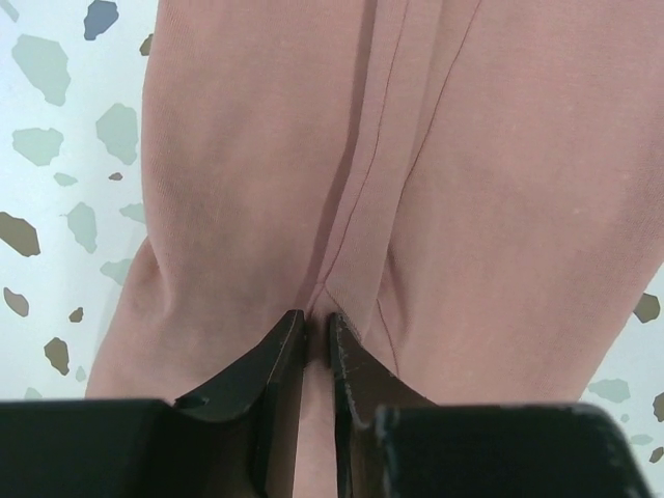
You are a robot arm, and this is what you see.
Operator: The point at x=635, y=386: how much farther than the point at x=588, y=149?
[A] 4 centimetres
[B] 6 centimetres
[C] 3 centimetres
[D] 9 centimetres
Robot: A
Operator: Is it more than 40 centimetres from the camera to the point at x=253, y=216?
[A] Yes
[B] No
Robot: B
Operator: How far into the scene is the point at x=45, y=303, counting from the camera?
[A] 2 centimetres
[B] 8 centimetres
[C] 17 centimetres
[D] 4 centimetres
Robot: C
Operator: How much farther into the scene does the point at x=273, y=167 lie than the point at x=135, y=445?
[A] 24 centimetres
[B] 12 centimetres
Robot: B
Operator: Checking: how far is the point at x=118, y=133 from my camera right now?
[A] 9 centimetres
[B] 3 centimetres
[C] 5 centimetres
[D] 15 centimetres
Robot: D
Operator: Estimate the distance that separates the point at x=135, y=445 and the point at x=635, y=386.
[A] 23 centimetres
[B] 82 centimetres
[C] 54 centimetres
[D] 35 centimetres
Robot: A
